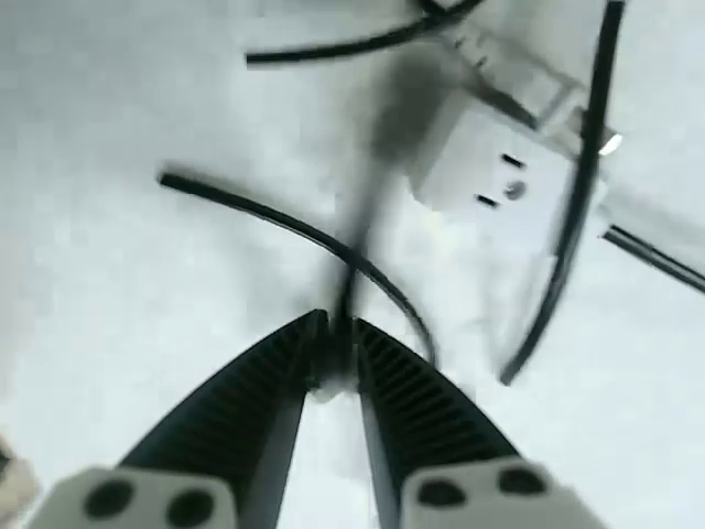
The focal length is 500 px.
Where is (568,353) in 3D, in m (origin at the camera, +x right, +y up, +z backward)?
(0.080, -0.034, -0.182)

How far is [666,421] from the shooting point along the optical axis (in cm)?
19.7

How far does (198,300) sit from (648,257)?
0.15 metres

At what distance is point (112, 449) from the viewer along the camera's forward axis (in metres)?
0.19

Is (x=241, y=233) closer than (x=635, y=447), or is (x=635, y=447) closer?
(x=241, y=233)

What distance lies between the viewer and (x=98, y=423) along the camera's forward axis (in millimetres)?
187

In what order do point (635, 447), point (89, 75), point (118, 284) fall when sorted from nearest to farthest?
point (89, 75)
point (118, 284)
point (635, 447)

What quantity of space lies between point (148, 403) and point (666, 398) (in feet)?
0.64

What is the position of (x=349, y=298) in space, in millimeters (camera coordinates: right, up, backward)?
(1, -14, -168)

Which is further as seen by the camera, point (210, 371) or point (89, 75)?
point (210, 371)

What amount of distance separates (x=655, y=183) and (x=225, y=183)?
5.23 inches

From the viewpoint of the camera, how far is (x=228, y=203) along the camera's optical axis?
0.15m

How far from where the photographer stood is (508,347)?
180 mm

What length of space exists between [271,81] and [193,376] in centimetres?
10.6

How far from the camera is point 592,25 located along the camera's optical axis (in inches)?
5.43

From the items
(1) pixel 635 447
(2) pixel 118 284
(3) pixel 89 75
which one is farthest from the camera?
(1) pixel 635 447

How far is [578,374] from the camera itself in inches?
7.30

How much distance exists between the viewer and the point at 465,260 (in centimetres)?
16.5

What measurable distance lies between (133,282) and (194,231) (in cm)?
2.8

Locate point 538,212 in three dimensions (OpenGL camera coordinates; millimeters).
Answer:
(55, 13, -144)

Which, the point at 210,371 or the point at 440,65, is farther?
the point at 210,371

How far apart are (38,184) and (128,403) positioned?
0.274ft

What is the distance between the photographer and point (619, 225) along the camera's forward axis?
0.16 meters
